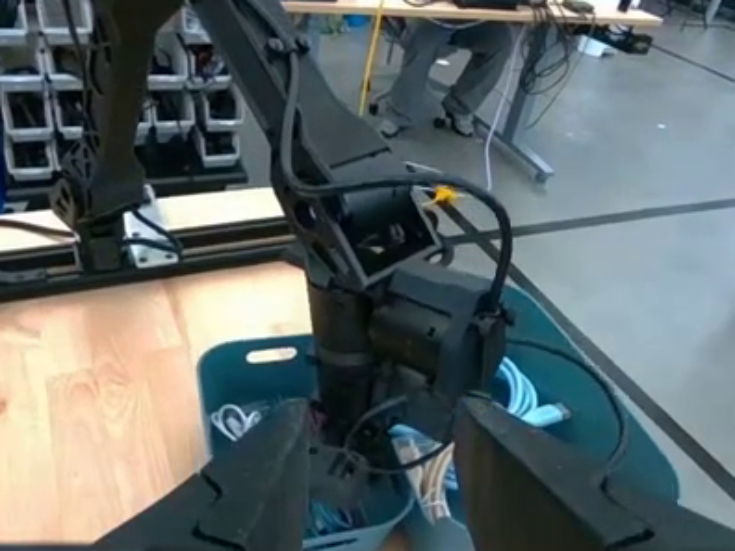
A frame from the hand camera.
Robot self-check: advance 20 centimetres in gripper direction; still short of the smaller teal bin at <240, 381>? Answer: Yes.
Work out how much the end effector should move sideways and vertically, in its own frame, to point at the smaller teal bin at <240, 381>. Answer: 8.4 centimetres left and 19.0 centimetres down.
